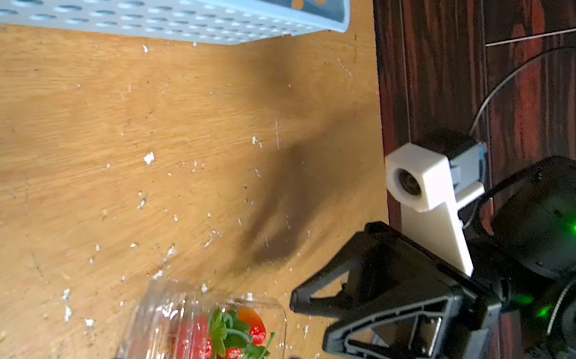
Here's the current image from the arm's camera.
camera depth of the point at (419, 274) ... 282 millimetres
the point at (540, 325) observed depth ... 324 millimetres
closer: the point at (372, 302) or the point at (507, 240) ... the point at (372, 302)
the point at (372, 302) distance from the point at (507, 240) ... 113 millimetres
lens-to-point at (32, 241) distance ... 144 millimetres
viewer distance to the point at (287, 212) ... 381 millimetres
